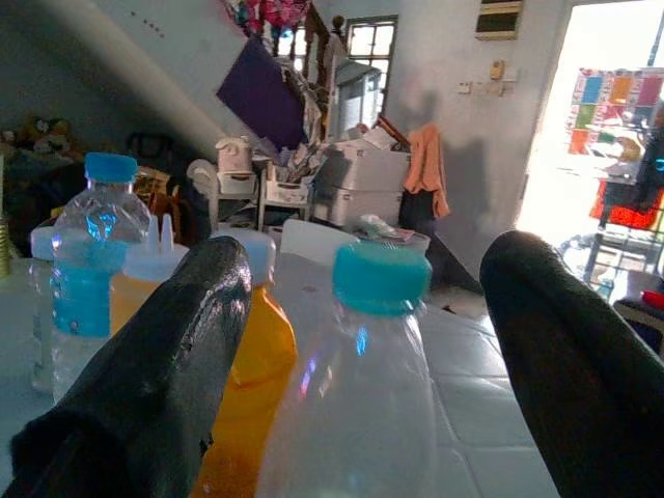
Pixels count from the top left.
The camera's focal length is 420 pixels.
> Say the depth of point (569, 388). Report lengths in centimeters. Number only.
7
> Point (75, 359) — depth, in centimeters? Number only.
29
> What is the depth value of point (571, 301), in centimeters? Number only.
7
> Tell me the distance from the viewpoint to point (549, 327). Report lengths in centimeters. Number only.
7
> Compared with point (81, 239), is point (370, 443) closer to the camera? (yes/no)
yes
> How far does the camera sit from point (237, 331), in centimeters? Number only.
8
